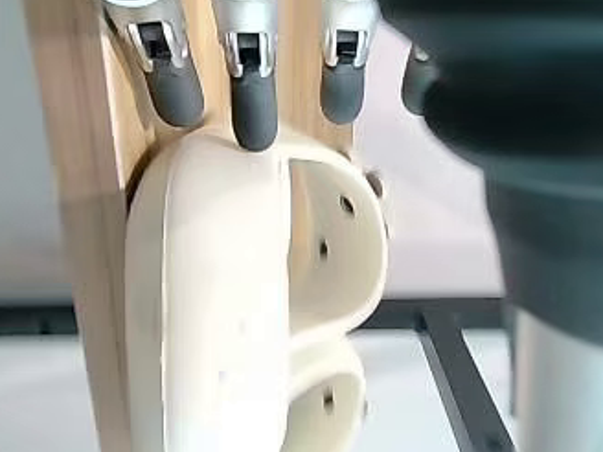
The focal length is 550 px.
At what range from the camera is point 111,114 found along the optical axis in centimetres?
10.6

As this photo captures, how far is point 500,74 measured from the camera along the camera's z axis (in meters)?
0.05

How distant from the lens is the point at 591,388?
0.223ft

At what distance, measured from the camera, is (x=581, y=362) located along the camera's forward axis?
6.6 centimetres

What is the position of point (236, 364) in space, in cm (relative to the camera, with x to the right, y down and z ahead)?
(-1.4, 2.9, 11.7)

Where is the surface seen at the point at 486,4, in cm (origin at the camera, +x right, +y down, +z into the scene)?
(1.6, -2.0, 4.9)

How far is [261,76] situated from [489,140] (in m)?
0.07

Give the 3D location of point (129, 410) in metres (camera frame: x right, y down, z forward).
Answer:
(-0.036, 0.038, 0.116)

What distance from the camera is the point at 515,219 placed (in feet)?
0.21

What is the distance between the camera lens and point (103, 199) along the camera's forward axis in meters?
0.11

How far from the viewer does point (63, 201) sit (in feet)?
0.37

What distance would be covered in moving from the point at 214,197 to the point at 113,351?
0.04 m

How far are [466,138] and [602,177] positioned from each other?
0.53 inches

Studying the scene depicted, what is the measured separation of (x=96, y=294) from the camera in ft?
0.39

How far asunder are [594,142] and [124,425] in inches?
4.54

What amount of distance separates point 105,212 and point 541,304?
0.08 m

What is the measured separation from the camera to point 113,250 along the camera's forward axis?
0.372 ft
